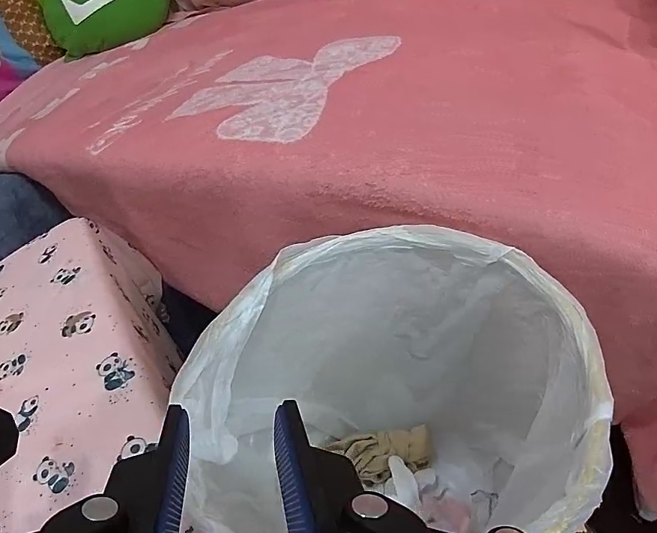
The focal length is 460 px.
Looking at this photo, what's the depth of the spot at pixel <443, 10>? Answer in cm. 60.0
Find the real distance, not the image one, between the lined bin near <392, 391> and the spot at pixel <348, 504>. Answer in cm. 36.2
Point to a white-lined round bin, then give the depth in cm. <557, 316>, 25.7 centimetres
